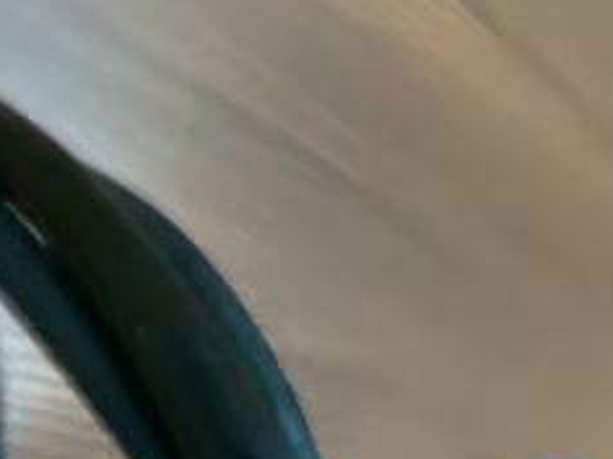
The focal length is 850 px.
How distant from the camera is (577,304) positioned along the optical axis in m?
0.635

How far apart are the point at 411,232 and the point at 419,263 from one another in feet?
0.068

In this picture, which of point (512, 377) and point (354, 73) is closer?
point (354, 73)

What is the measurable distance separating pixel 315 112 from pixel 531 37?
0.202 m

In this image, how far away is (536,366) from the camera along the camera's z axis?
60.1 cm

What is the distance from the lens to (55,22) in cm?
39.1

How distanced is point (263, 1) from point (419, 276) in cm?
19.1

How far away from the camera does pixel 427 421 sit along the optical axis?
0.528 meters

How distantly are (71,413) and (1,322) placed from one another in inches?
2.06

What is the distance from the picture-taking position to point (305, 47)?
0.480 m

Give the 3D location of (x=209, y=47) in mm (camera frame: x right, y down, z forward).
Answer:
(-49, -93, 441)

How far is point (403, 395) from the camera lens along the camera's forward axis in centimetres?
51.6

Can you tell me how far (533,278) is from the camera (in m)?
0.603

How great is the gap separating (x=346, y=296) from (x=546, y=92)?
24.9cm

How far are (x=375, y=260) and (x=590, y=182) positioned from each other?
0.244 metres

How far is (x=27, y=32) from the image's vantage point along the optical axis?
0.382 metres

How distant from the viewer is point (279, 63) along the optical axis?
46.8 centimetres

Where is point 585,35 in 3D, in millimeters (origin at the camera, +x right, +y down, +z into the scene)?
(193, -134, 572)

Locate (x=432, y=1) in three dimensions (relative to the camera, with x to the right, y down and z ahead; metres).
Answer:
(0.083, -0.148, 0.548)
